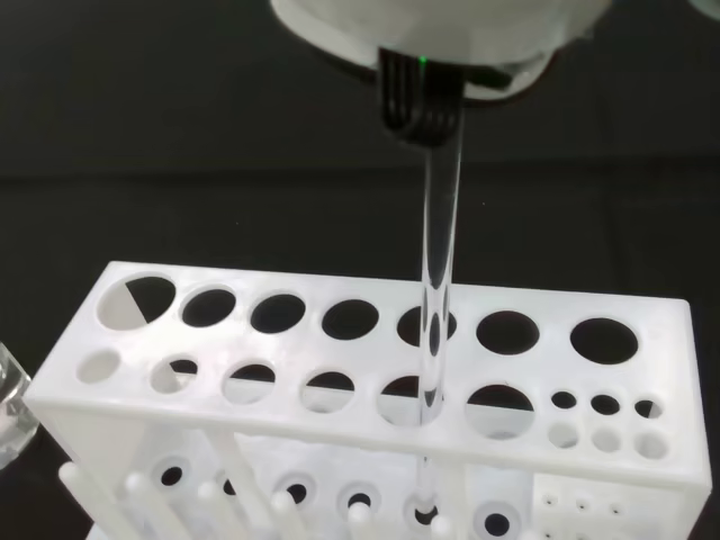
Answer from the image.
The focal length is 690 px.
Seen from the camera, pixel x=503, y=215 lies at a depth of 41.7 cm.
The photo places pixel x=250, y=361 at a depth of 24.8 cm.
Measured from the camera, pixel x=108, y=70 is 61.2 cm away.
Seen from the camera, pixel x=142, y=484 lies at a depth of 24.3 cm.
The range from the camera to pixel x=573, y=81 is 50.9 cm.
